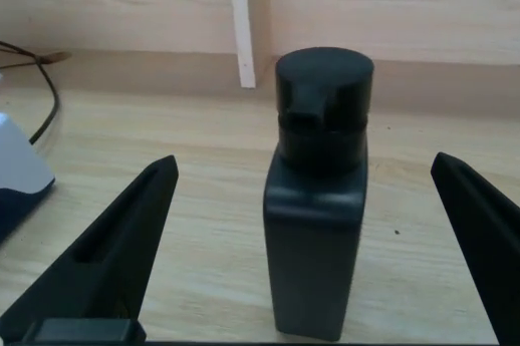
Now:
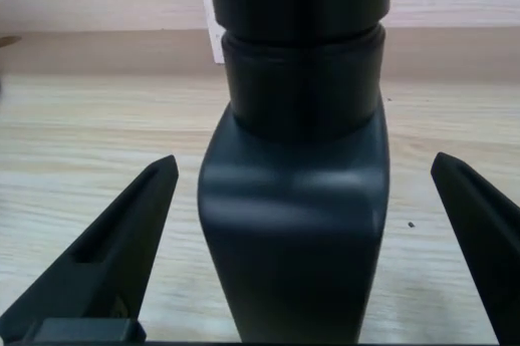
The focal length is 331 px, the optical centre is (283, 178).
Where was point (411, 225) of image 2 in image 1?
[396, 232]
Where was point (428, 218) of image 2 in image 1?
[410, 227]
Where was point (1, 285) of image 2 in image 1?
hidden
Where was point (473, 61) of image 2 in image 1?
[463, 97]
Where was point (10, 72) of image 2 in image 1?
[66, 87]
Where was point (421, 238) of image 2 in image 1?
[403, 242]
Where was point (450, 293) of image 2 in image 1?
[420, 283]
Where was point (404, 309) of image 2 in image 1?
[385, 293]
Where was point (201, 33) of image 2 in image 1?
[230, 57]
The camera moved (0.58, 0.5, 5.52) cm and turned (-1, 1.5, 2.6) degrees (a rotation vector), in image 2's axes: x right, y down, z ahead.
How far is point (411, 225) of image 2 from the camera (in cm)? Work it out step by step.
Match in image 1: (396, 232)
Lens distortion: small
Without the rotation = (396, 232) rotated by (1, -1.5, -2.6) degrees = (388, 221)
Shift in x = 388 − 411 = -23 px
Pixels from centre = 388 − 283 = 105 px
Depth = (focal length × move right − pixels from centre × move ahead) / shift = (331 × 0.58 − 105 × 5.52) / (-23) = (191.98 − 579.6) / (-23) = -387.62 / (-23) = 16.9 cm
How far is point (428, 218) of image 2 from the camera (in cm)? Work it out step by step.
Match in image 1: (410, 227)
Lens distortion: small
Without the rotation = (410, 227) rotated by (1, -1.5, -2.6) degrees = (402, 215)
Shift in x = 402 − 428 = -26 px
Pixels from centre = 402 − 283 = 119 px
Depth = (focal length × move right − pixels from centre × move ahead) / shift = (331 × 0.58 − 119 × 5.52) / (-26) = (191.98 − 656.88) / (-26) = -464.9 / (-26) = 17.9 cm
